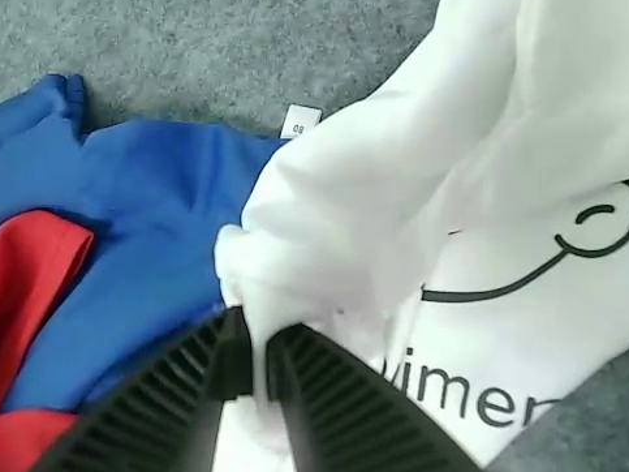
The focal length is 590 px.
depth from camera for the white shirt at [500, 158]
A. 311 mm
B. 167 mm
Answer: B. 167 mm
How far is the spot at [518, 137] from me, looking through this camera?
A. 81 mm
B. 166 mm
C. 116 mm
Answer: B. 166 mm
What's the camera's distance to the spot at [345, 218]?
A. 148 mm
B. 638 mm
C. 307 mm
Answer: A. 148 mm
The spot at [137, 415] and the spot at [529, 185]: which is further from the camera?
A. the spot at [529, 185]
B. the spot at [137, 415]
Answer: A. the spot at [529, 185]
distance from camera to the spot at [472, 299]?
A. 503 mm
B. 296 mm
C. 175 mm
D. 852 mm
Answer: C. 175 mm
Tell me if the spot at [130, 183] is farther away than the spot at [319, 380].
A. No
B. Yes
Answer: B. Yes
